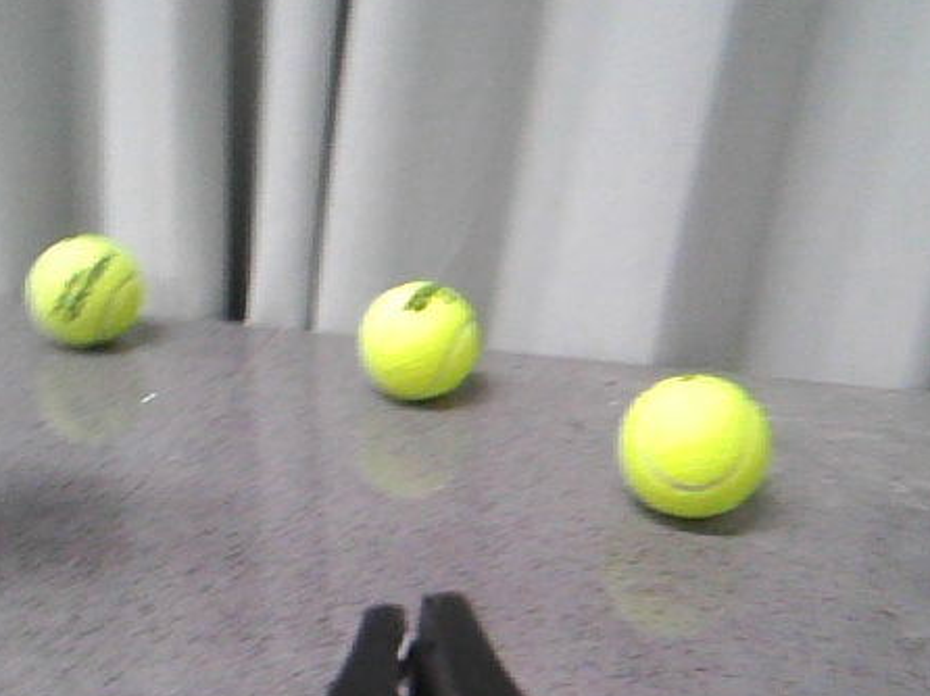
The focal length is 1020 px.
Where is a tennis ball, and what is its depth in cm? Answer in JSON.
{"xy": [693, 446], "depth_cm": 45.8}
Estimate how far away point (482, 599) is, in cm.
41.3
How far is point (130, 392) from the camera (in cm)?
58.3
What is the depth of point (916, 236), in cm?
63.6
